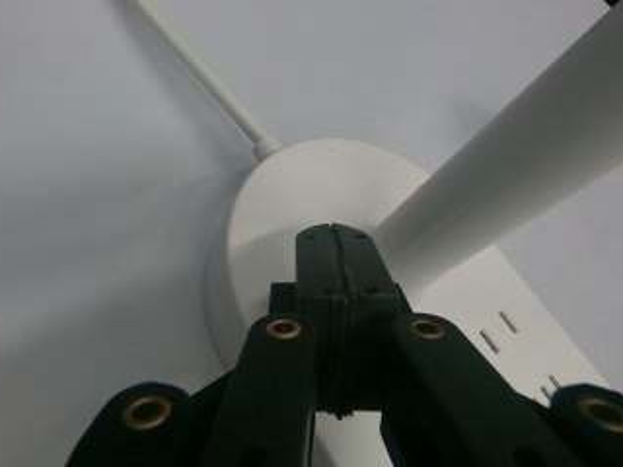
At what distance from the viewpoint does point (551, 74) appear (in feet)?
0.248

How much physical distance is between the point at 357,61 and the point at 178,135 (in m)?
0.120

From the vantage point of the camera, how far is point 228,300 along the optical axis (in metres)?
0.110

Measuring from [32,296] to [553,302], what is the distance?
213mm

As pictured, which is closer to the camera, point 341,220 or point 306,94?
point 341,220

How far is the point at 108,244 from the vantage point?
0.423 feet

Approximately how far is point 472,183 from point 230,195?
0.092 meters

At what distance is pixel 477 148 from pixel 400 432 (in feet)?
0.186

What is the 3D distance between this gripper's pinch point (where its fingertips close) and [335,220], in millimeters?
20

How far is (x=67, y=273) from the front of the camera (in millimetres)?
120

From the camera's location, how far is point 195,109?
169mm

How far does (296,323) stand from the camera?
0.235ft

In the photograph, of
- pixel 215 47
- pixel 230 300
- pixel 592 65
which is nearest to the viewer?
pixel 592 65

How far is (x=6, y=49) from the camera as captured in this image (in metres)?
0.146

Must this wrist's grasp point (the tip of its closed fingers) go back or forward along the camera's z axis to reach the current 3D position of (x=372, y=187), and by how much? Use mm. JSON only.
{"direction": "forward", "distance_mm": 31}

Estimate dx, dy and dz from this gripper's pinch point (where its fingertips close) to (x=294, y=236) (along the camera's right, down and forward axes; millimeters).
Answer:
(-9, -7, 8)

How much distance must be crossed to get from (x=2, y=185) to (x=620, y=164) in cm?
15.6

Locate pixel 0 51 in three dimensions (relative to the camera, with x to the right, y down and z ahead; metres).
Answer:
(-0.111, -0.065, 0.145)

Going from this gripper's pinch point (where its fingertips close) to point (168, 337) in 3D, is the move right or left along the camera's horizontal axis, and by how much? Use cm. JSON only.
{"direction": "left", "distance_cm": 4.6}

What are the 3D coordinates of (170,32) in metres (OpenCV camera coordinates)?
(-0.058, -0.082, 0.169)

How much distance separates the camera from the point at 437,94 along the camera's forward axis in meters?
0.250

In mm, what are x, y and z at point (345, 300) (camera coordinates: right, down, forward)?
(6, 12, 76)

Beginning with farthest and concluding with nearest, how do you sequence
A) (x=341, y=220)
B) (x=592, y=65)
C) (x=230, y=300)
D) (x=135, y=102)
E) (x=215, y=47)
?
(x=215, y=47)
(x=135, y=102)
(x=341, y=220)
(x=230, y=300)
(x=592, y=65)

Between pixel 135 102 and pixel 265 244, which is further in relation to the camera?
pixel 135 102

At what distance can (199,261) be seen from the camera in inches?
5.47

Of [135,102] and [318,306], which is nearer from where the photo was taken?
[318,306]

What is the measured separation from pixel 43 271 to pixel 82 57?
0.294 ft
